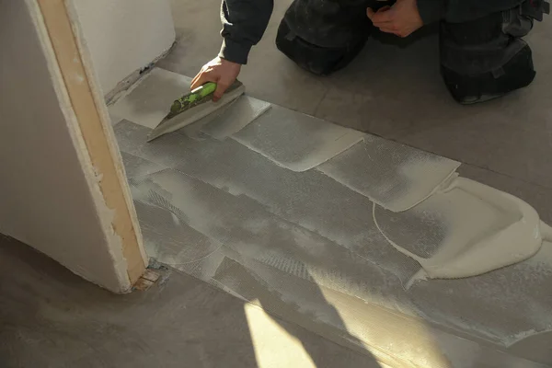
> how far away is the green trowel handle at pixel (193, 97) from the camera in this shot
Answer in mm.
approximately 1902 mm
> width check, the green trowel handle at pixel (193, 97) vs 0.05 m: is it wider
no
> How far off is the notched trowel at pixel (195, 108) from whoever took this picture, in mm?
approximately 1921 mm
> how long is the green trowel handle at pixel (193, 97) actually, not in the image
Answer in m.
approximately 0.12 m
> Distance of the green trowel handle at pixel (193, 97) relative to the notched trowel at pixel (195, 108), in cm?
approximately 3 cm
